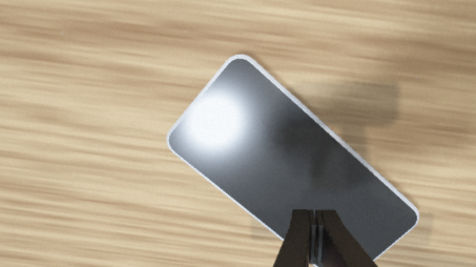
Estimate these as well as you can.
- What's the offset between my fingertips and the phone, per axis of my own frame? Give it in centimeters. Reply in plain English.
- For the tool tip to get to the phone, move it 1.4 cm left, 2.2 cm up and 4.4 cm forward.
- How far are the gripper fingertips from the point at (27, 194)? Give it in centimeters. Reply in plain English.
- The distance from the fingertips to the point at (27, 194) is 20.0 cm.
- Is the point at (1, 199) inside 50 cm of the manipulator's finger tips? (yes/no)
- yes
